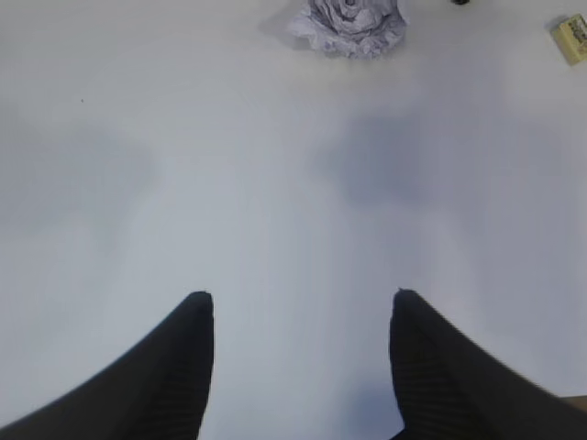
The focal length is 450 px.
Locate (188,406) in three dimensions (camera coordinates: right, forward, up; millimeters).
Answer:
(-22, 96, -42)

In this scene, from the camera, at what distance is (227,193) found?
315 millimetres

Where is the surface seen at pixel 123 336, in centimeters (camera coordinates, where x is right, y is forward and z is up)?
(-11.4, 30.3, -8.7)

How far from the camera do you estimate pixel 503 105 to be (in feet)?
1.108

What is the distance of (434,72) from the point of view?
33.4 cm

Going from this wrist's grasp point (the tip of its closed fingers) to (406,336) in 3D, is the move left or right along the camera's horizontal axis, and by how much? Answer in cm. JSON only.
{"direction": "right", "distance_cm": 2.4}

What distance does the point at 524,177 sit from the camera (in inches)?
13.23

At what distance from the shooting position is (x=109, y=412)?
67mm

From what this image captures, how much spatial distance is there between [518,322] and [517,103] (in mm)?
161

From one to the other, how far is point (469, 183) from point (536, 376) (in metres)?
0.146

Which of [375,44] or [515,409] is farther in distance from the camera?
[375,44]

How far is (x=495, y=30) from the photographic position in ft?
1.118

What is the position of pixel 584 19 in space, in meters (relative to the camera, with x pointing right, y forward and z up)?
(0.223, 0.349, 0.143)

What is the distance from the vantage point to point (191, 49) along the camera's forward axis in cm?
31.9

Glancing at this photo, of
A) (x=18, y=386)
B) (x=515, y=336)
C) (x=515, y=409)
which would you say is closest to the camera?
(x=515, y=409)

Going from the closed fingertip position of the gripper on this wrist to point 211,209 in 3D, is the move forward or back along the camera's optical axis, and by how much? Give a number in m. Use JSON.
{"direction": "forward", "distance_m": 0.193}

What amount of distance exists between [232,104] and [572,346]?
301 mm

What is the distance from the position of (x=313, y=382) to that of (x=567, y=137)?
259 millimetres

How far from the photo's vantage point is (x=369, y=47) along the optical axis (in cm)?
31.7

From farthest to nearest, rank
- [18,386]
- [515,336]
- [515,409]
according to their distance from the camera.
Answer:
[515,336] > [18,386] > [515,409]

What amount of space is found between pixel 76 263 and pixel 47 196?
4.9 centimetres

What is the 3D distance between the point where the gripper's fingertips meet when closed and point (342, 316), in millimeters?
204

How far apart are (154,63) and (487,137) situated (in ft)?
0.805

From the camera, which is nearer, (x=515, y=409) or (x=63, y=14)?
(x=515, y=409)

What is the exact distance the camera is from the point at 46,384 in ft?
0.973

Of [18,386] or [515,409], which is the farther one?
[18,386]

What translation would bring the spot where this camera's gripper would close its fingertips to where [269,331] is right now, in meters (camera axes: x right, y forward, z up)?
(-0.019, 0.191, -0.055)
